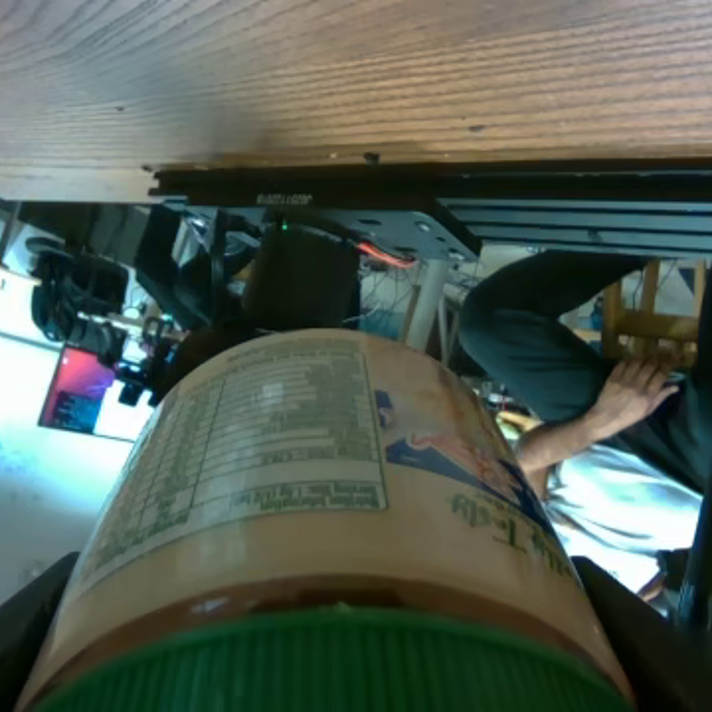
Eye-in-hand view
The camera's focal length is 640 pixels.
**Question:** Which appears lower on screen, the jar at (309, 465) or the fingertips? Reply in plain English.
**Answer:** In the image, the fingertips appear lower than the jar at (309, 465).

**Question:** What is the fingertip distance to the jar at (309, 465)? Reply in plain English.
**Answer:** About 1.1 inches from the jar at (309, 465).

